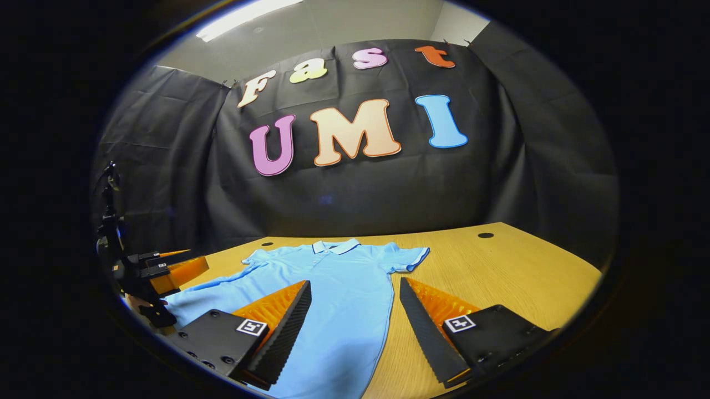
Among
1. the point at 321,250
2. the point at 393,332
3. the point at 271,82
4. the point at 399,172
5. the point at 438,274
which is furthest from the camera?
the point at 271,82

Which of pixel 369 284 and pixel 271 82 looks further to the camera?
pixel 271 82

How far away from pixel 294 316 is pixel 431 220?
0.66 m

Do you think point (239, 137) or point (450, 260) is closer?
point (450, 260)

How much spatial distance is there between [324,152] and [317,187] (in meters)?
0.17

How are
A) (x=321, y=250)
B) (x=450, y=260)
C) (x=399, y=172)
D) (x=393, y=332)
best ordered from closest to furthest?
(x=393, y=332)
(x=450, y=260)
(x=321, y=250)
(x=399, y=172)

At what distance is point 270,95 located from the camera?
2.404ft

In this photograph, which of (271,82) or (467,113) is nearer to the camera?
(467,113)

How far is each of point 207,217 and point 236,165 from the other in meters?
0.41

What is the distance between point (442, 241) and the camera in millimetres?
498

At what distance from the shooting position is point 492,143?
54.9 cm

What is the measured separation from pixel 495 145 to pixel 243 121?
4.319 feet

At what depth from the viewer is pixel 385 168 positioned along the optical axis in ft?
2.18

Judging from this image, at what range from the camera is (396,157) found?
0.65 metres

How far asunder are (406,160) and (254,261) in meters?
0.67

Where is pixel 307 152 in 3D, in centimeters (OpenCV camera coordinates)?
(-20.9, -25.9, 71.9)

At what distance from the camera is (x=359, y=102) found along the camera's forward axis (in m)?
0.67

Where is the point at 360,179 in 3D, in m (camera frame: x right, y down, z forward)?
(0.018, -0.113, 0.690)

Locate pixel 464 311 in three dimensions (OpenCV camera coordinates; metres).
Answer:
(0.067, 0.075, 0.074)

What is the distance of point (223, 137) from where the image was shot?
0.81 m

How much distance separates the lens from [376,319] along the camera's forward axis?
0.689 feet

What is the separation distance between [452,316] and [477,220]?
697mm

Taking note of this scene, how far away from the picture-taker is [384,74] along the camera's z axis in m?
0.63
